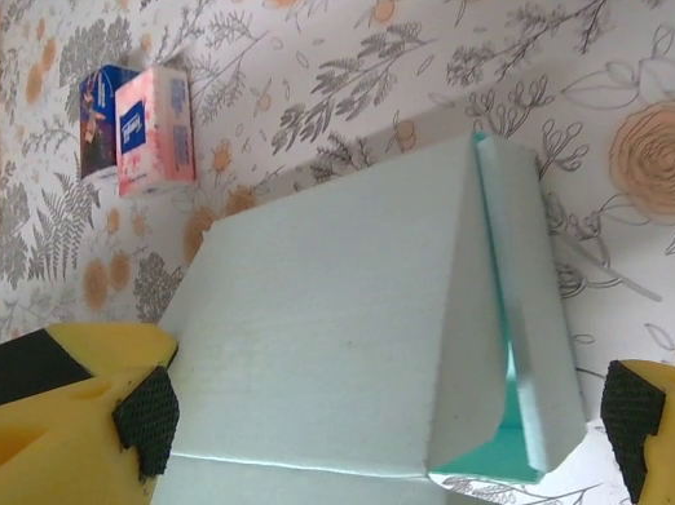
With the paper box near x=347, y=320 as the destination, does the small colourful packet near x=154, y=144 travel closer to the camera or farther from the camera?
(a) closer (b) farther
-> a
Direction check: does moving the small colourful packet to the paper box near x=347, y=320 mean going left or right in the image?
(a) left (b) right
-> b
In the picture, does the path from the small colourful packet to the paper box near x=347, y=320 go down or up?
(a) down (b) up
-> a
